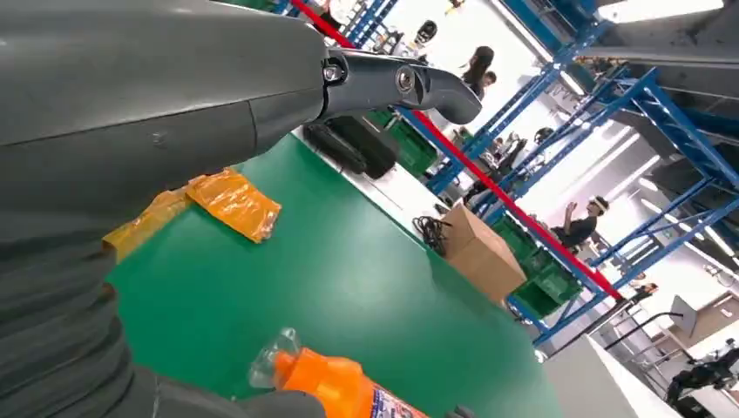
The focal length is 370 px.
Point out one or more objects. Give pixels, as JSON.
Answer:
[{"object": "cap", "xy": [269, 366]}]

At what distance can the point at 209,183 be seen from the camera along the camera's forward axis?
51.4 centimetres
